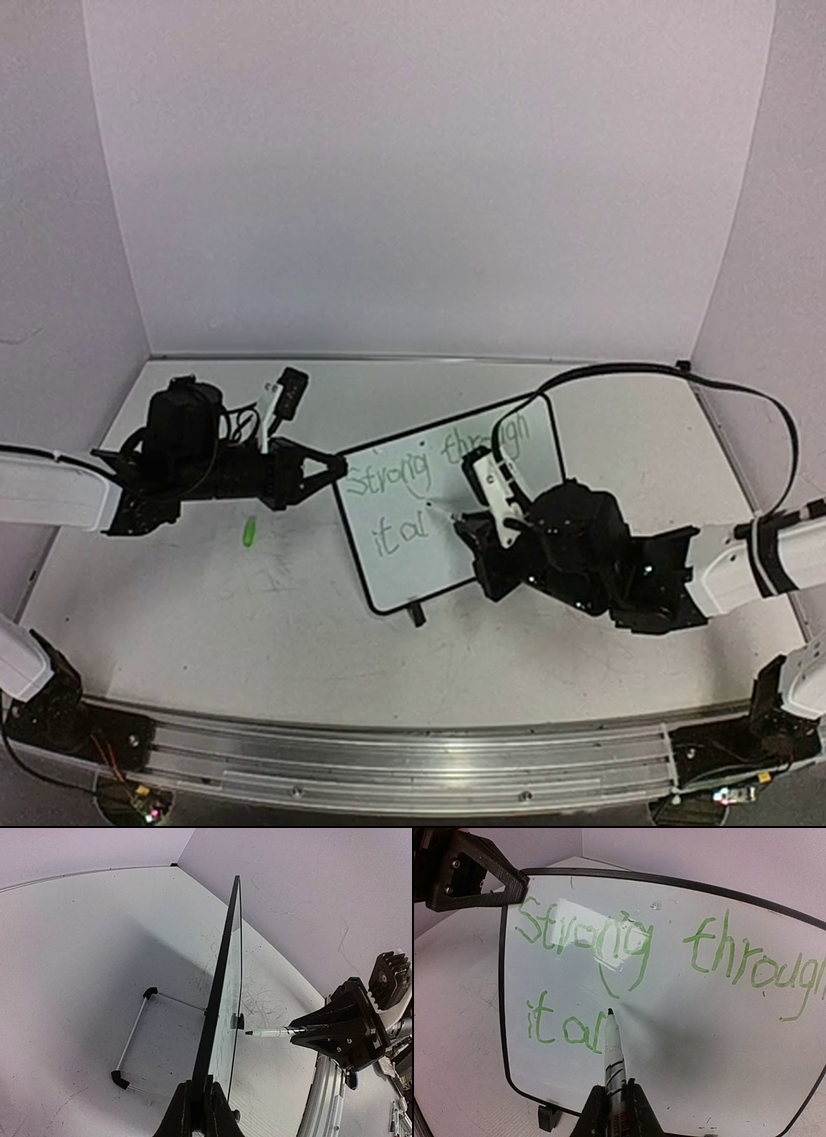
* **distance camera to the pen at pixel (612,1050):** 10.8 cm.
* **distance camera to pixel (615,896):** 13.8 cm.
* **distance camera to pixel (772,1016):** 13.2 cm.
